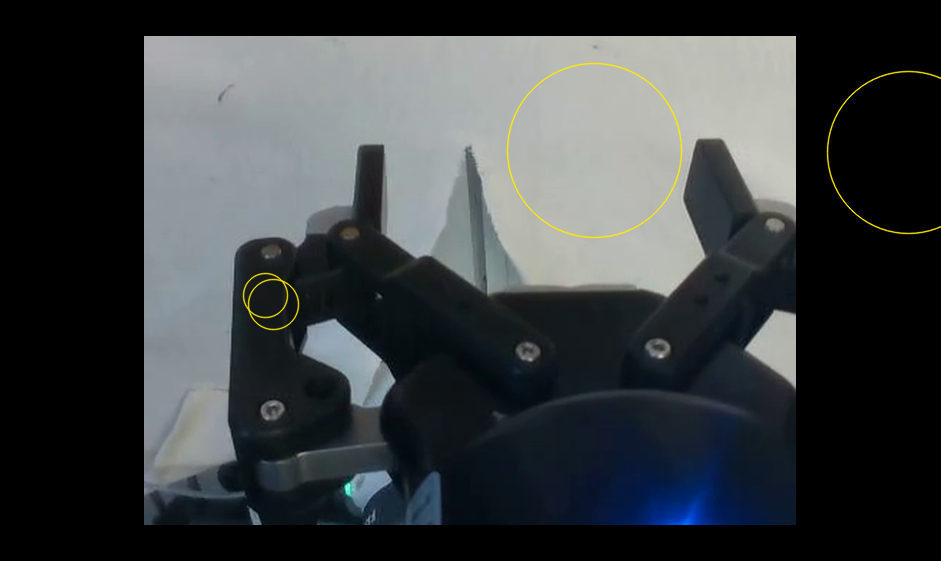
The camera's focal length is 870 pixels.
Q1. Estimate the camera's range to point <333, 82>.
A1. Depth: 530 millimetres.

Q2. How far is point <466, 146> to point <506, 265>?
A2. It comes to 103 millimetres.

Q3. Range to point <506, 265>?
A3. 628 millimetres, roughly.

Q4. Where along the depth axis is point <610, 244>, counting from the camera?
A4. 628 millimetres or so.

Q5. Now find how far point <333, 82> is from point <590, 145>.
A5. Roughly 170 millimetres in a straight line.

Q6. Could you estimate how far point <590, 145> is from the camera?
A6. I'd estimate 571 millimetres.

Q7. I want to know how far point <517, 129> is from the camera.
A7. Maybe 560 millimetres.

